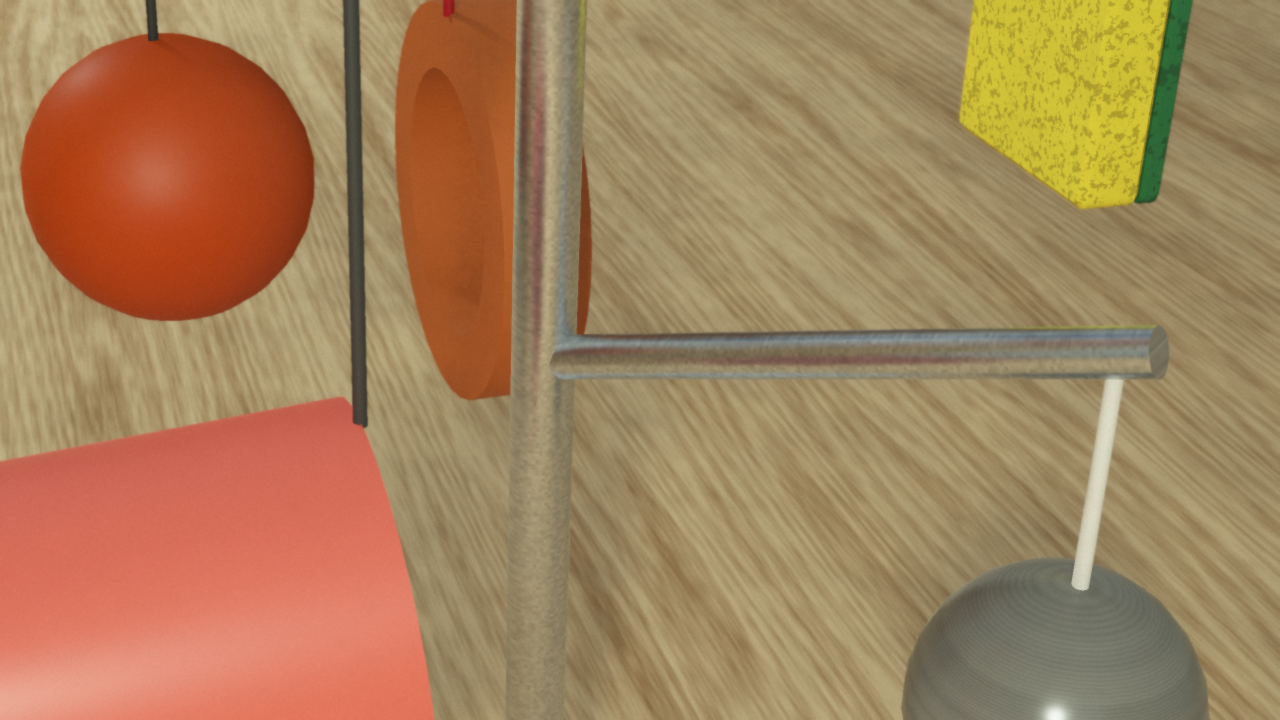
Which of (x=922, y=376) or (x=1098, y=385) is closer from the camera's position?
(x=922, y=376)

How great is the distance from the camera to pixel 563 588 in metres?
0.50

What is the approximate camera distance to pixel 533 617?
50.2 cm

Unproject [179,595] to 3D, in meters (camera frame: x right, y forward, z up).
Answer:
(-0.079, 0.332, -0.040)

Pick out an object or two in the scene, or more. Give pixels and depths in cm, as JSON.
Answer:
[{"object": "ball", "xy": [167, 177], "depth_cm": 42.1}]

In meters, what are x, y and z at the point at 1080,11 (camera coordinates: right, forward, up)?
(0.112, 0.495, 0.089)

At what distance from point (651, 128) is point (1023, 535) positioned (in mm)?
527

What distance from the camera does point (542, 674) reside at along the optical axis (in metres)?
0.51

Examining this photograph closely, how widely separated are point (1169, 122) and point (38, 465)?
11.78 inches

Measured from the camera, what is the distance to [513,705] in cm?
51.7

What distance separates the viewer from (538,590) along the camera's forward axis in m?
0.50

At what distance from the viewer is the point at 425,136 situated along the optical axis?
0.58 meters

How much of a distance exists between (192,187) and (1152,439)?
1.937 feet

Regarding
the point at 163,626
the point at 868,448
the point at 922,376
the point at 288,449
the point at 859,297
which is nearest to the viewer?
the point at 163,626

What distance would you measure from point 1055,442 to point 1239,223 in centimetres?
33.4

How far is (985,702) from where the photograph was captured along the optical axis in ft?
1.33

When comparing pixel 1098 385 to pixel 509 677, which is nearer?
pixel 509 677

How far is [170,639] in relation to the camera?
0.33 m
